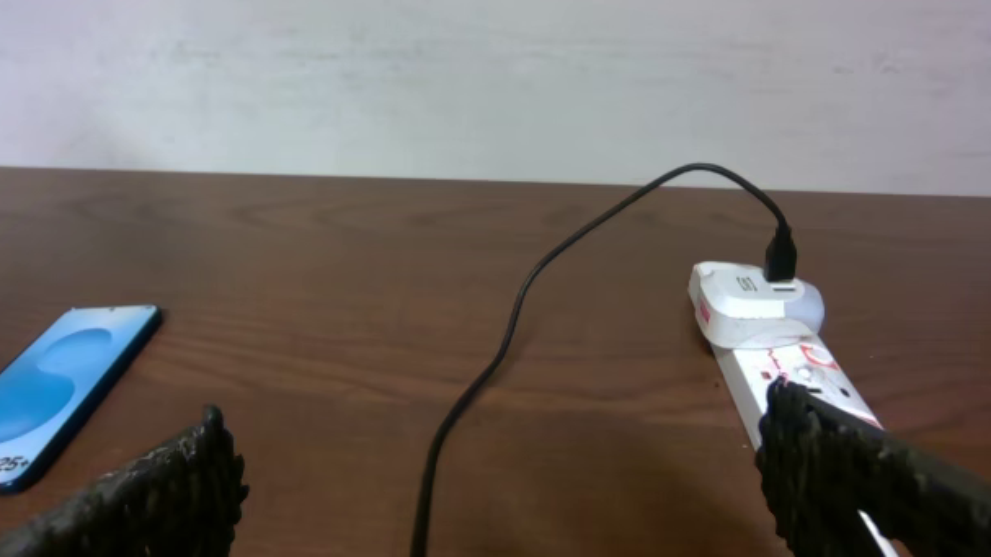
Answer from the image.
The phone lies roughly 34.9cm from the fingertips.
